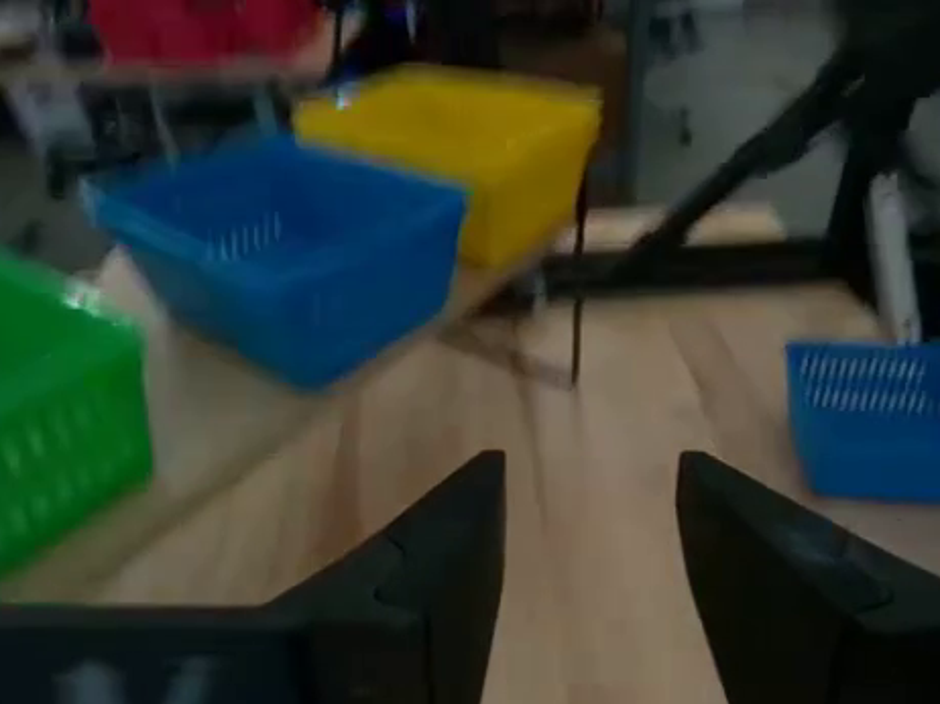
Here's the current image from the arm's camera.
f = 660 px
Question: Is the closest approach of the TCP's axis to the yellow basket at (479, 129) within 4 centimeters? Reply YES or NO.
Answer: NO

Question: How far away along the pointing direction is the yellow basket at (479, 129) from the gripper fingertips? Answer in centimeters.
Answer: Roughly 37 centimeters ahead of the tips.

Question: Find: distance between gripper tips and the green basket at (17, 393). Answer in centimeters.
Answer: It measures 18 centimeters.

